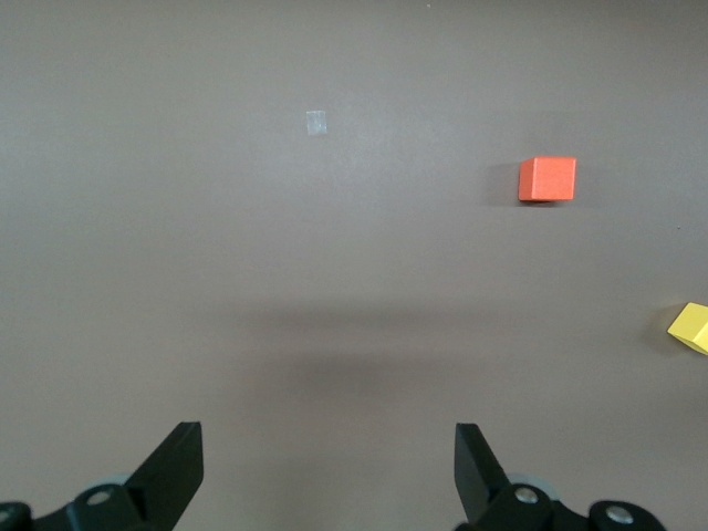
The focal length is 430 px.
<question>I need to center on the block located at 547,177. Shift left or right?
Options: left | right</question>
<answer>right</answer>
<question>To aim the TCP right at the block located at 547,177, is that up or down in the image?
Options: up | down</question>
<answer>up</answer>
<question>From the tips of the fingers, how far forward along the approach axis is the block located at 547,177?
Options: 34.6 centimetres | 121.8 centimetres | 228.4 centimetres | 65.0 centimetres</question>
<answer>34.6 centimetres</answer>
